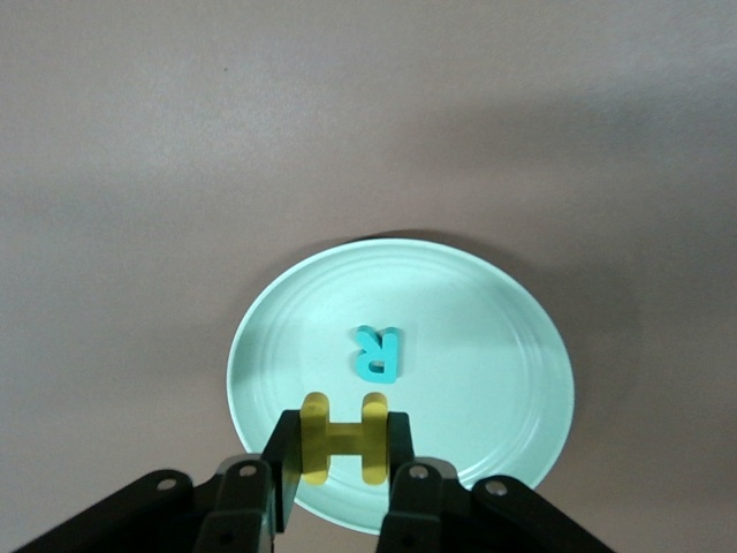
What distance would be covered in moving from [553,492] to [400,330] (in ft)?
0.52

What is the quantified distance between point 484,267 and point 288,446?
0.438ft

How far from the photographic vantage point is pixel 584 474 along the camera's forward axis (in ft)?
0.96

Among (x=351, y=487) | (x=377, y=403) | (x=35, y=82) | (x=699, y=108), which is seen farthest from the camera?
(x=351, y=487)

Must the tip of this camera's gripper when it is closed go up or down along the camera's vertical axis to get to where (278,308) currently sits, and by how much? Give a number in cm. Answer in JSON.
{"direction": "up", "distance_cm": 4.7}

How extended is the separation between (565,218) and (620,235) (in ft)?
0.10

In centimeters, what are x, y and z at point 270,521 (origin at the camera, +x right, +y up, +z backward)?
(-2.5, -5.9, -11.0)

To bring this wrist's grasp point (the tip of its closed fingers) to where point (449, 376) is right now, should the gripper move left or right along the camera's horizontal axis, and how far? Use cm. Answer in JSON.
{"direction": "right", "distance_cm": 5.8}

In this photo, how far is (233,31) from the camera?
0.740 feet

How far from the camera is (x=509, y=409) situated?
27.4 cm

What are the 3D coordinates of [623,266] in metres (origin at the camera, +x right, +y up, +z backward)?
(0.140, 0.008, -0.247)

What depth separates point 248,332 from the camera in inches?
10.10

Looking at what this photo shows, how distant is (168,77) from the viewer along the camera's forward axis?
9.27 inches

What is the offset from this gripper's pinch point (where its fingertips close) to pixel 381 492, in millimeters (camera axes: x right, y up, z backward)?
(17, -80, -136)

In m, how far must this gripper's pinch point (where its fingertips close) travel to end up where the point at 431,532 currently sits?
0.08

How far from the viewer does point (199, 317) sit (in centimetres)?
28.1

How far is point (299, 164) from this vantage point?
0.24 metres

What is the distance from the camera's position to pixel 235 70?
0.760ft

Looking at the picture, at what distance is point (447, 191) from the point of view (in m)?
0.24

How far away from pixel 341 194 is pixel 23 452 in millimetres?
312

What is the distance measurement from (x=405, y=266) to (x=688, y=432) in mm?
208

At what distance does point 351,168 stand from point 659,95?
158mm

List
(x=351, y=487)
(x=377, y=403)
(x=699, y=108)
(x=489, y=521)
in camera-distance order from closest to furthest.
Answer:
(x=489, y=521), (x=377, y=403), (x=699, y=108), (x=351, y=487)

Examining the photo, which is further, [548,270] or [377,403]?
[548,270]

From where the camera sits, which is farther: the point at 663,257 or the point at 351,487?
the point at 351,487

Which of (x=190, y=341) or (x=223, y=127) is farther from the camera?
(x=190, y=341)

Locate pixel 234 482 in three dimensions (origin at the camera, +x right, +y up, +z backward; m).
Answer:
(-0.035, -0.051, -0.112)
